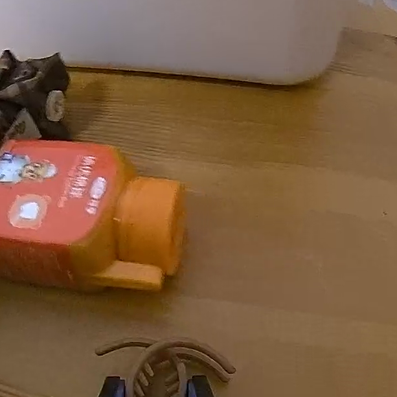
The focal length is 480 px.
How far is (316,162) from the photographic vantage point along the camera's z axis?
0.216m

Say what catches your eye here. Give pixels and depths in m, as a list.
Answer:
- orange bottle (62, 211): 0.162 m
- round wooden table (387, 245): 0.192 m

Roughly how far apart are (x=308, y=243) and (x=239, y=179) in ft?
0.133

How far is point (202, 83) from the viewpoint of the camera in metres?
0.248

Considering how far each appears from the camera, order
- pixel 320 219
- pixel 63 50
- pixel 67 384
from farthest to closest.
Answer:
pixel 63 50 → pixel 320 219 → pixel 67 384

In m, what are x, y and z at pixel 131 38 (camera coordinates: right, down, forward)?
(-0.031, -0.079, 0.228)

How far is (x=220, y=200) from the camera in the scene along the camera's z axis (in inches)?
8.05

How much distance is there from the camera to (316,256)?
0.188m

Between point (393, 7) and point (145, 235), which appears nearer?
point (145, 235)

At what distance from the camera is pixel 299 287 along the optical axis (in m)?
0.181

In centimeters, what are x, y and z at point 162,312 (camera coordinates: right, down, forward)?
(-1.3, 4.1, 17.6)

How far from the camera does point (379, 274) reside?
7.24 inches

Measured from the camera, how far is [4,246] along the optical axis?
6.38 inches

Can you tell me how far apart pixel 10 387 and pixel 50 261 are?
0.050 meters

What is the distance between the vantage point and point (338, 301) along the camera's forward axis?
0.177 meters

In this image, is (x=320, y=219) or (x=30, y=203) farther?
(x=320, y=219)

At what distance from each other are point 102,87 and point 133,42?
3.1 cm

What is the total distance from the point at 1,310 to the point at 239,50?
0.154 meters
